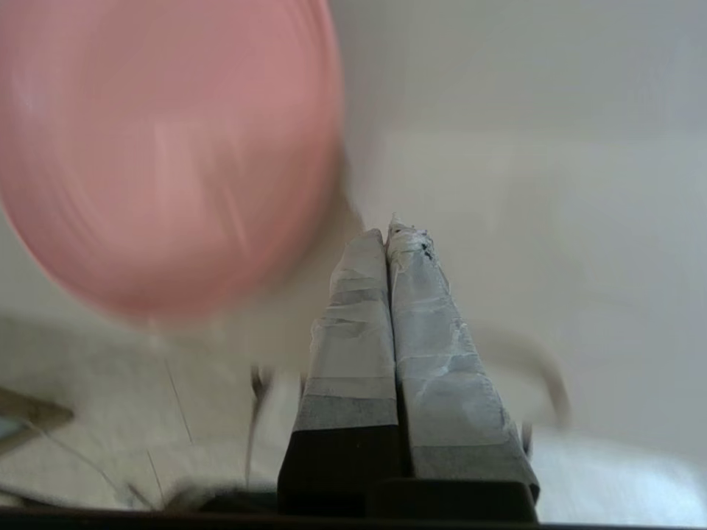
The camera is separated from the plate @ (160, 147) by 22.4 centimetres.
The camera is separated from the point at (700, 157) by 15.6 centimetres.
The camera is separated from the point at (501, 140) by 17.6 centimetres.
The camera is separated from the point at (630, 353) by 17.4 centimetres.
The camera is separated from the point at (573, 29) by 16.3 centimetres.
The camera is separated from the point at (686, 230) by 16.1 centimetres.
